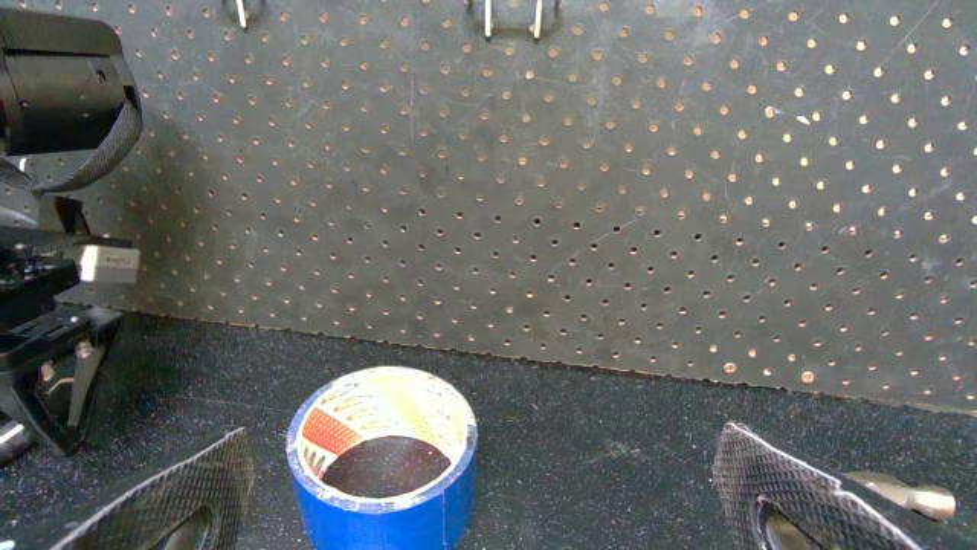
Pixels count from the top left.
[request] What's the straight-line gap from fingertip to the pegboard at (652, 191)? Reply in plain English.
[reply] Around 0.253 m to the pegboard.
[request] To get my fingers lined up with the tape roll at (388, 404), which way and how far do I move sideways? Reply in plain English.
[reply] Probably 0.058 m to the left.
[request] Estimate how much forward motion is left before the fingertips draw level with the tape roll. Reply in plain English.
[reply] Around 0.141 m to go.
